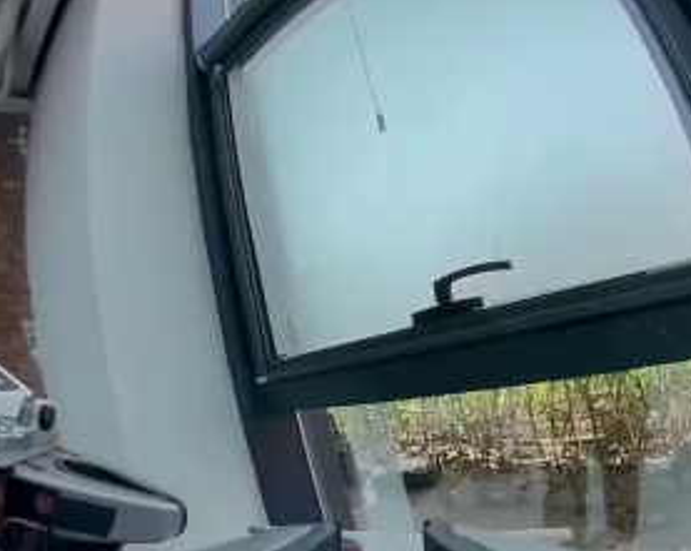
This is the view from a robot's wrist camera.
**Question:** Which is the far one, pixel (x=440, y=150) or pixel (x=647, y=377)?
**Answer:** Pixel (x=440, y=150).

**Question:** Tell me the depth offset from pixel (x=550, y=492) to pixel (x=140, y=228).
**Answer:** 0.231 m.

**Question:** Where along the depth axis is pixel (x=515, y=440), counting from the camera?
**Answer:** 0.544 m.

**Question:** Which sits closer to the camera, pixel (x=382, y=340) or pixel (x=318, y=507), in this frame?
**Answer:** Pixel (x=382, y=340).

**Question:** Kindly provide the distance between pixel (x=515, y=440) and pixel (x=140, y=228).
**Answer:** 0.807 m.

